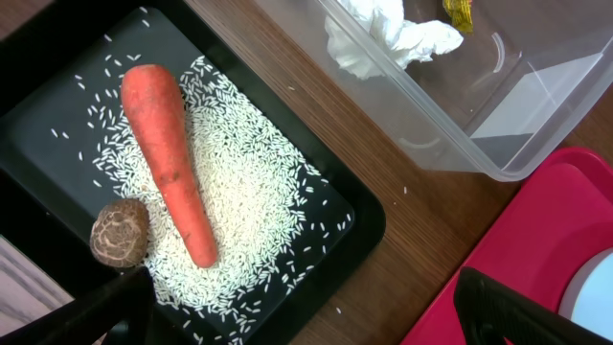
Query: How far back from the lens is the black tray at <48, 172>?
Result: 8.9 inches
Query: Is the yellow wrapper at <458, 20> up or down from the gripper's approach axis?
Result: up
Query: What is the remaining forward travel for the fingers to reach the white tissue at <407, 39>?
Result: 7.4 inches
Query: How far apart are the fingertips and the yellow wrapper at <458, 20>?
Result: 10.4 inches
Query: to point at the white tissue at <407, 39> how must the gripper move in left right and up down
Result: right 3.0 inches / up 2.4 inches
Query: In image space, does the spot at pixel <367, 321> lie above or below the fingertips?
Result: below
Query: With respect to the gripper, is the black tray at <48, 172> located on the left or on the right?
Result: left
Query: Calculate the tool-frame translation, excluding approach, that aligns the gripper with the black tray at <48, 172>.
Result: left 7.5 inches / down 1.1 inches
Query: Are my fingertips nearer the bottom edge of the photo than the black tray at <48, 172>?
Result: yes
